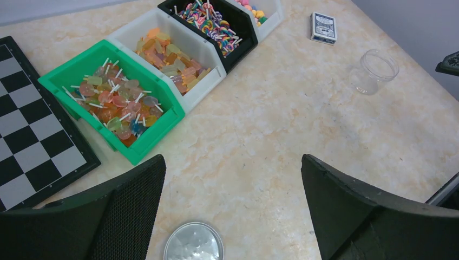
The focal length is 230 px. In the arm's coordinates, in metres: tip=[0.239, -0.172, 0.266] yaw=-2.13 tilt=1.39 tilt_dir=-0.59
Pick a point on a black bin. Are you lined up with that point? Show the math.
Black bin: at (236, 17)
Going straight down, the gripper lands at: (207, 220)
Offset right in the picture ≈ 0.032 m
Offset up in the picture ≈ 0.398 m
Picture right, in the arm's axes = (cos(yaw), sin(yaw)) = (cos(-2.13), sin(-2.13)) = (-0.531, -0.848)
Picture up, in the arm's axes = (-sin(yaw), cos(yaw)) = (0.848, -0.531)
Move = offset right * picture right + offset up * picture up = 0.032 * (-0.531, -0.848) + 0.398 * (0.848, -0.531) = (0.321, -0.238) m
New position = tip + move = (0.239, -0.172) + (0.321, -0.238) = (0.560, -0.410) m
Length of the move = sqrt(0.321^2 + (-0.238)^2) = 0.400 m
Lined up (within 0.02 m)? 0.400 >= 0.02, so no
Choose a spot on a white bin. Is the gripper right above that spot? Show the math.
White bin: at (195, 46)
Going straight down, the gripper lands at: (207, 220)
Offset right in the picture ≈ -0.047 m
Offset up in the picture ≈ 0.301 m
Picture right, in the arm's axes = (cos(yaw), sin(yaw)) = (cos(-2.13), sin(-2.13)) = (-0.531, -0.848)
Picture up, in the arm's axes = (-sin(yaw), cos(yaw)) = (0.848, -0.531)
Move = offset right * picture right + offset up * picture up = -0.047 * (-0.531, -0.848) + 0.301 * (0.848, -0.531) = (0.280, -0.120) m
New position = tip + move = (0.239, -0.172) + (0.280, -0.120) = (0.519, -0.292) m
Length of the move = sqrt(0.280^2 + (-0.120)^2) = 0.305 m
Lined up (within 0.02 m)? 0.305 >= 0.02, so no
